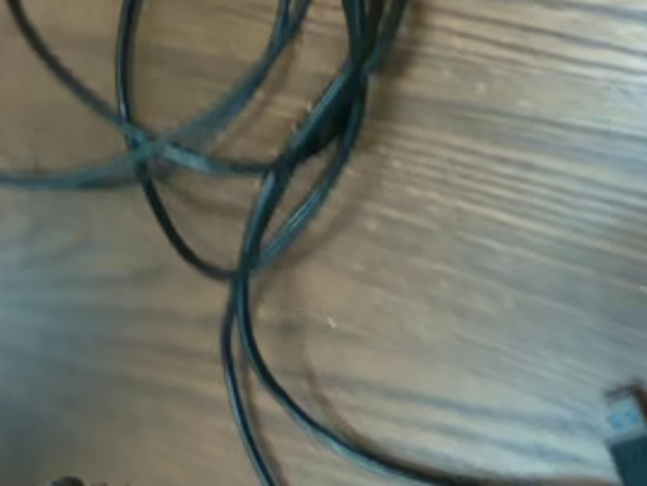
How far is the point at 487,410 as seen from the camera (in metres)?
0.268

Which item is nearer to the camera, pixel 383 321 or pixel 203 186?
pixel 383 321

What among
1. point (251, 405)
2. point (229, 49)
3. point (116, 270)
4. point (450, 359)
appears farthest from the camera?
point (116, 270)

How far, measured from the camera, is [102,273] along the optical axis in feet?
1.166

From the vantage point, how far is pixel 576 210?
0.793 ft

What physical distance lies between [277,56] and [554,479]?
0.174m

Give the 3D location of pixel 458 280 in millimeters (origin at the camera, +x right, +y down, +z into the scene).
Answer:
(45, 13, 266)

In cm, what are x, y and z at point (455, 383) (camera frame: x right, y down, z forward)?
(4.6, 4.9, 27.2)

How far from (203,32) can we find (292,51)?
0.139 feet

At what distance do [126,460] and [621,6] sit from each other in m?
0.285

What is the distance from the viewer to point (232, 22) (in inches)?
11.63

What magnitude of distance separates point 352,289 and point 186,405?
4.08 inches

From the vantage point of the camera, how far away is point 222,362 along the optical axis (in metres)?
0.325

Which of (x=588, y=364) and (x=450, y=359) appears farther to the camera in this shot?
(x=450, y=359)

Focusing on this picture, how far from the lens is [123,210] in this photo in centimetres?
34.1

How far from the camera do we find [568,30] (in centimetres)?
23.4

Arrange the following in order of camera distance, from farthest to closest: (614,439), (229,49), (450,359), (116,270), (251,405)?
(116,270), (251,405), (229,49), (450,359), (614,439)

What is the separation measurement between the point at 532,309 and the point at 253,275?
4.35 inches

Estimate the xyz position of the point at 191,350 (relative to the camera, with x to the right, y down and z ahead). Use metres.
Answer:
(-0.057, 0.046, 0.334)

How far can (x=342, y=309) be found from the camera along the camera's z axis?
0.956 ft

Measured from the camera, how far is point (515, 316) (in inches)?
10.13

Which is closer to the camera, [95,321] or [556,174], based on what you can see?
[556,174]

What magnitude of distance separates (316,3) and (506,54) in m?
0.072
